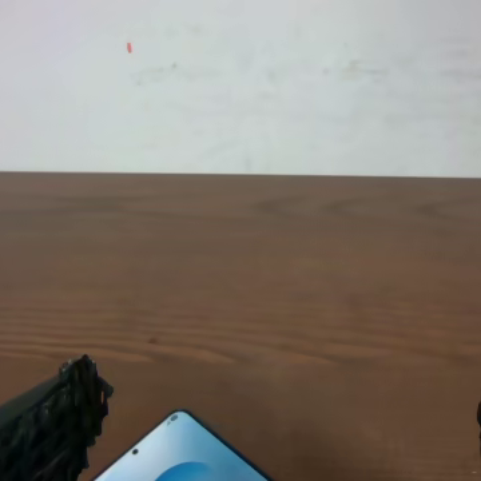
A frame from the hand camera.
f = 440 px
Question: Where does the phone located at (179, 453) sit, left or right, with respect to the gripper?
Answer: Left.

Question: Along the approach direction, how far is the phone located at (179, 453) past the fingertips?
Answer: 0.099 m.

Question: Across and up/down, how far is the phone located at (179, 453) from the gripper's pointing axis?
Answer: 0.064 m to the left / 0.148 m down.

